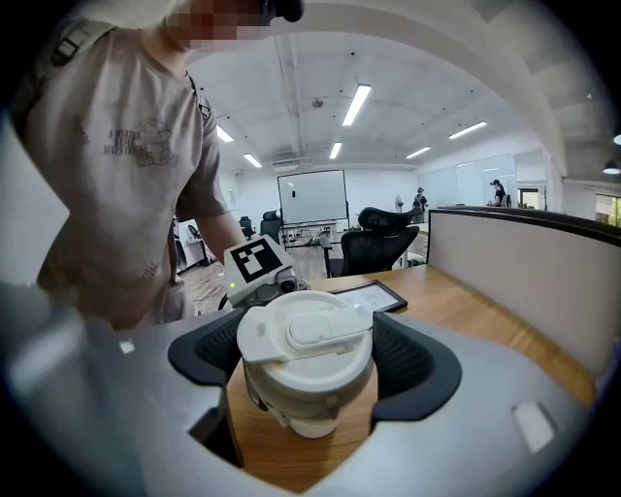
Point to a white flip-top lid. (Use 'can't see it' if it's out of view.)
(304, 334)
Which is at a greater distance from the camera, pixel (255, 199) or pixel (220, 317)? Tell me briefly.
My answer is pixel (255, 199).
